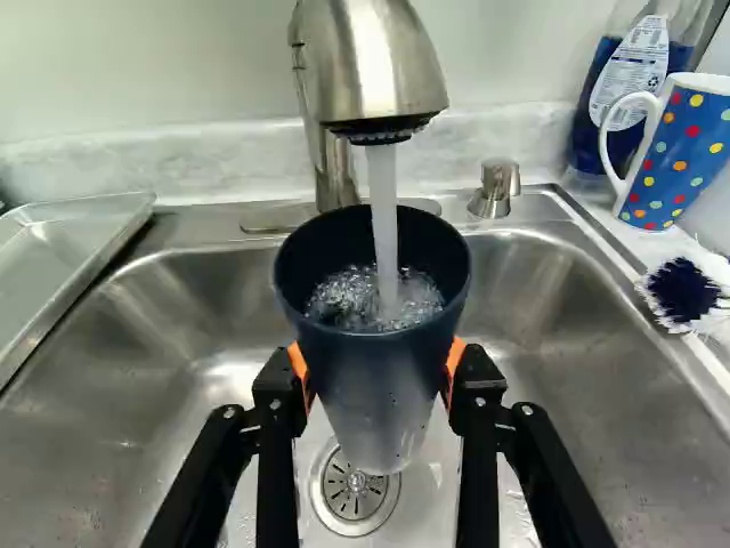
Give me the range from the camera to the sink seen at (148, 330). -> About 13.4 in.
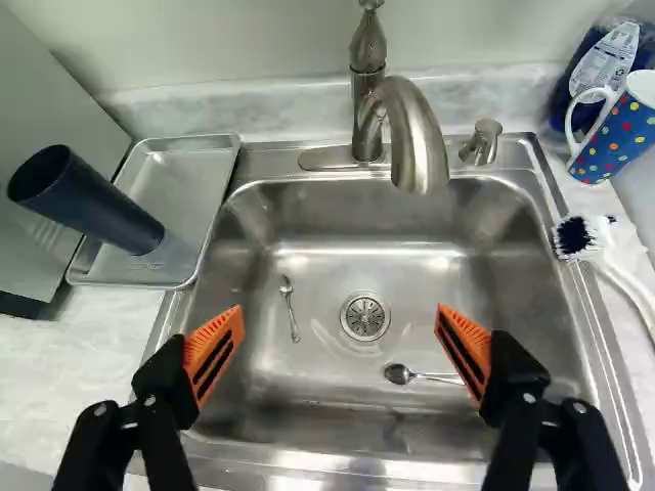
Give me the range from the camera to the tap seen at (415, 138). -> About 8.2 in.
